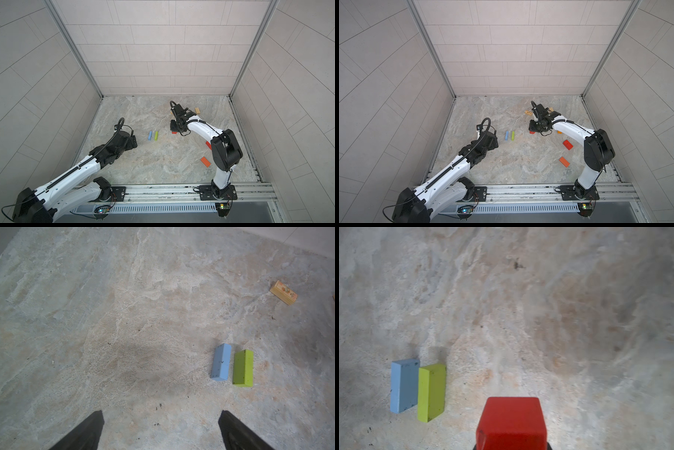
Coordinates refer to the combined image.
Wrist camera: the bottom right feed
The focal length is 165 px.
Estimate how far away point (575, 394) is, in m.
0.168
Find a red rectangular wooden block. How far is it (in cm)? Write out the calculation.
Location: (513, 441)
Edge pixels: (476, 445), (546, 445)
Span in the image = 546 − 476 = 70 px
True span ≈ 3.0 cm
Depth = focal length × true span ÷ span in the image = 165 × 3.0 ÷ 70 = 7.1 cm
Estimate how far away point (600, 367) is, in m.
0.158
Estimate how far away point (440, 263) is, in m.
0.194
